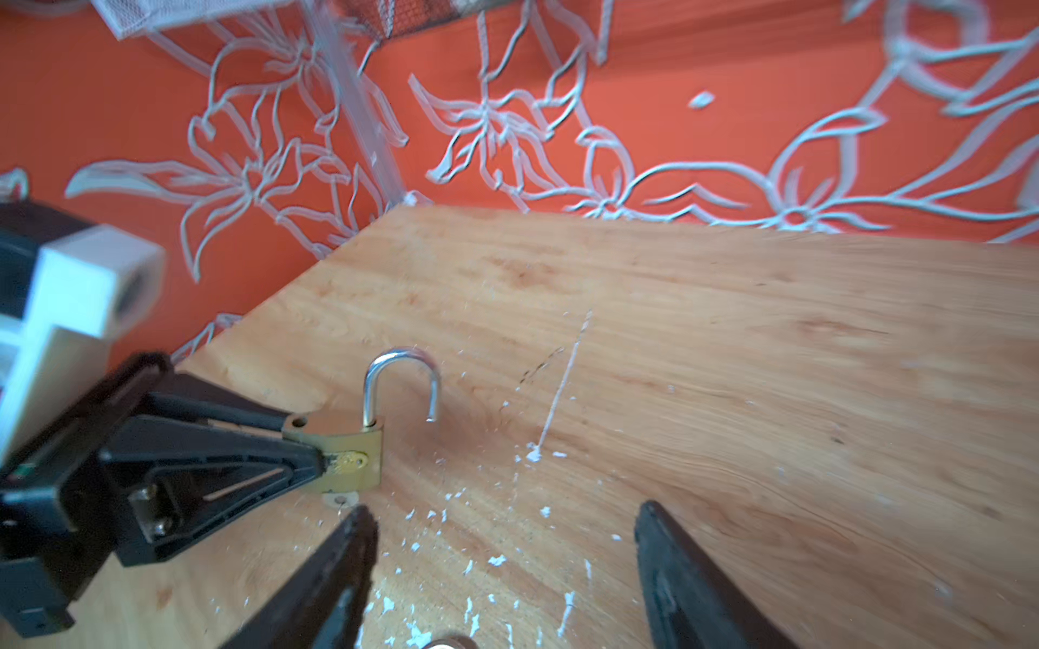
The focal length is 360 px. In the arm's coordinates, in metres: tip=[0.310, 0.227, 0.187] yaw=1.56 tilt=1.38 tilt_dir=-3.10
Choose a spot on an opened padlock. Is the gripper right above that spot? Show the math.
Opened padlock: pixel (348, 449)
Spot straight below the gripper: below the picture
Error right in the picture ≈ -0.097 m
Error up in the picture ≈ 0.067 m
Picture right, in the arm's axes = (cos(yaw), sin(yaw)) = (cos(1.56), sin(1.56)) = (0.011, 1.000)
Picture up, in the arm's axes = (-sin(yaw), cos(yaw)) = (-1.000, 0.011)
Move = error right · picture right + error up · picture up = -0.097 · (0.011, 1.000) + 0.067 · (-1.000, 0.011) = (-0.068, -0.096) m
Goal = tip + move = (0.310, 0.227) + (-0.068, -0.096) = (0.242, 0.131) m
Distance to move = √((-0.068)² + (-0.096)²) = 0.118 m
Lined up (within 0.02 m)? 0.118 ≥ 0.02, so no
